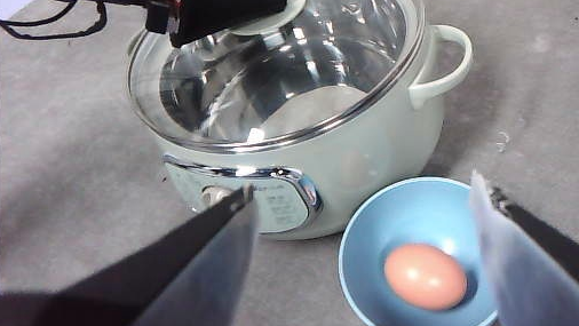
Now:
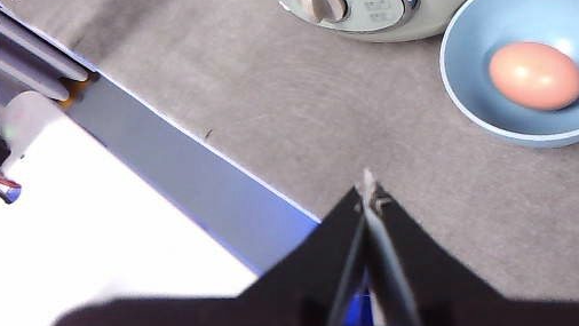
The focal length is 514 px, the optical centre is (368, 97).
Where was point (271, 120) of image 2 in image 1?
out of view
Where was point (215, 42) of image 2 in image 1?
[112, 242]
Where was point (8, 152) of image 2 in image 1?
out of view
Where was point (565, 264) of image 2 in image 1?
out of view
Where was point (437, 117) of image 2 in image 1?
[339, 318]
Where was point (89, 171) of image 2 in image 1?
out of view
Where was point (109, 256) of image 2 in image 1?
out of view
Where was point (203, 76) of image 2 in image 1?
hidden
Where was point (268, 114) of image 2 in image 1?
hidden
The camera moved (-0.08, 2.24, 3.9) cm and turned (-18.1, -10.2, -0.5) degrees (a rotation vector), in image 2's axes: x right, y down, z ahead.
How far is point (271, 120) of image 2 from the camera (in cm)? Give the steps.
Same point in image 1: out of view, so can't triangulate
Estimated depth ~ 41.5 cm
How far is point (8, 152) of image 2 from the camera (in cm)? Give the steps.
Same point in image 1: out of view, so can't triangulate
Estimated depth ~ 48.4 cm
